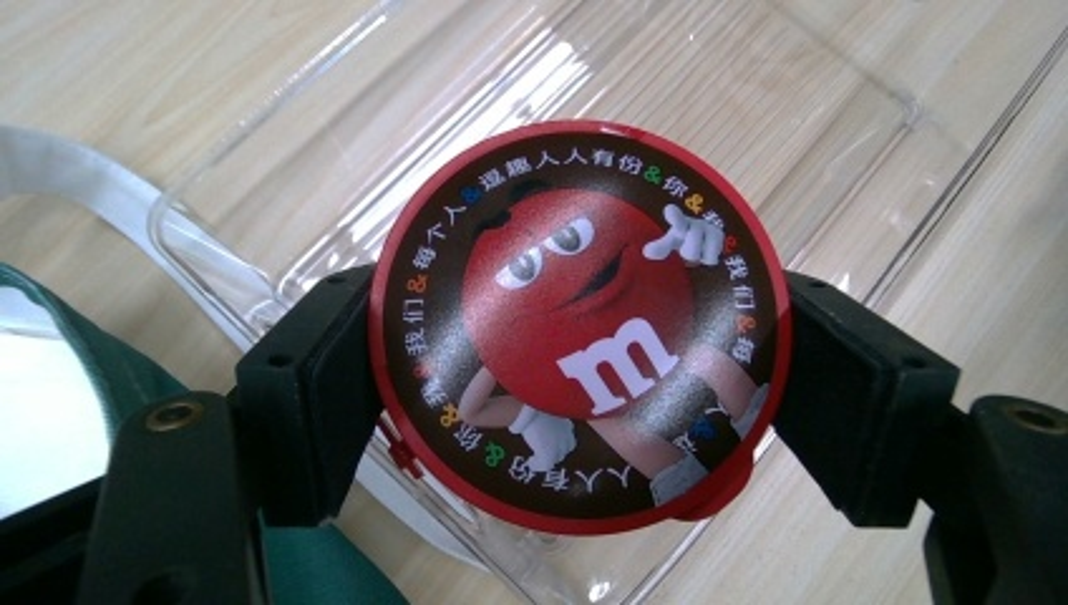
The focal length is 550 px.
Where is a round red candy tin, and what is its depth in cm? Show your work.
Pixel: (580, 308)
Endpoints: (371, 327), (789, 327)
Apparent span = 789 - 371 = 418 px
Physical span ≈ 5.7 cm
Distance from the camera = focal length × physical span / apparent span = 550 × 5.7 / 418 = 7.5 cm
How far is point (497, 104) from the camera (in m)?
0.238
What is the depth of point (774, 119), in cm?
24.3
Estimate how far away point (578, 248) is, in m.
0.072
